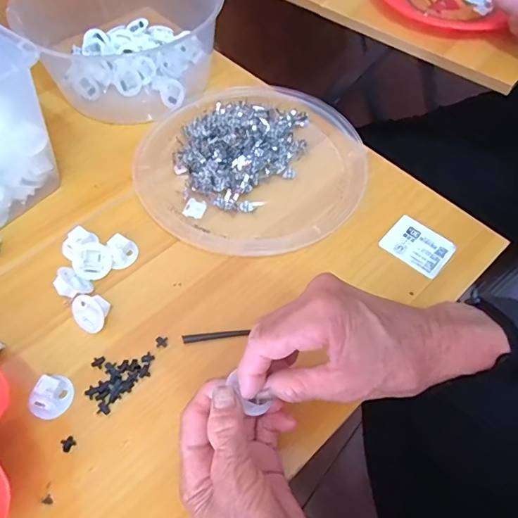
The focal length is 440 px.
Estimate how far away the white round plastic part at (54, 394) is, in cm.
33.2
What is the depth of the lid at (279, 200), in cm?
47.7
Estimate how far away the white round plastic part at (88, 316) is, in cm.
36.7
